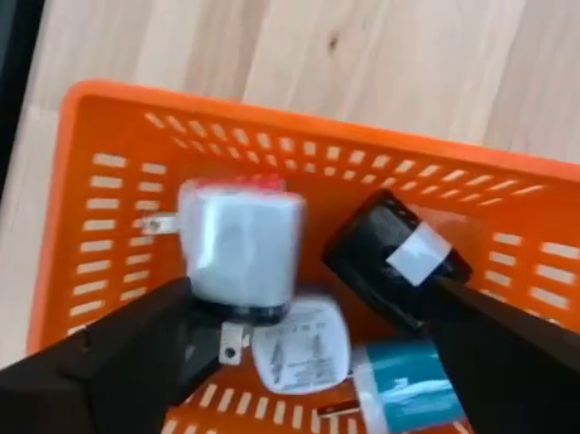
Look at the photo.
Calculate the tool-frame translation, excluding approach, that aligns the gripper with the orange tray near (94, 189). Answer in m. left by 0.065 m; up by 0.022 m
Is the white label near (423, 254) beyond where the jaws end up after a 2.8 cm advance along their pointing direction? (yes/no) no
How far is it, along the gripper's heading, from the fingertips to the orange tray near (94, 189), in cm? 2.3 cm
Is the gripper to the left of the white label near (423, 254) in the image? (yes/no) yes
